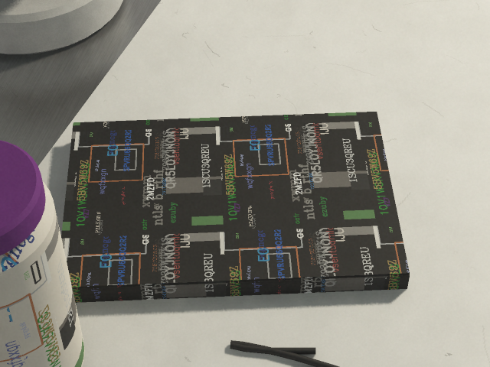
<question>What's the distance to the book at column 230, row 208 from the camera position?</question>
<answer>23.2 inches</answer>
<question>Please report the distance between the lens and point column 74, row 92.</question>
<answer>27.0 inches</answer>
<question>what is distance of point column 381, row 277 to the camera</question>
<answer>21.9 inches</answer>
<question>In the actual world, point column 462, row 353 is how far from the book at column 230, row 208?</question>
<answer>6.1 inches</answer>
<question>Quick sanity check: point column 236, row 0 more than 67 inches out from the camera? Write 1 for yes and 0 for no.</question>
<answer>0</answer>
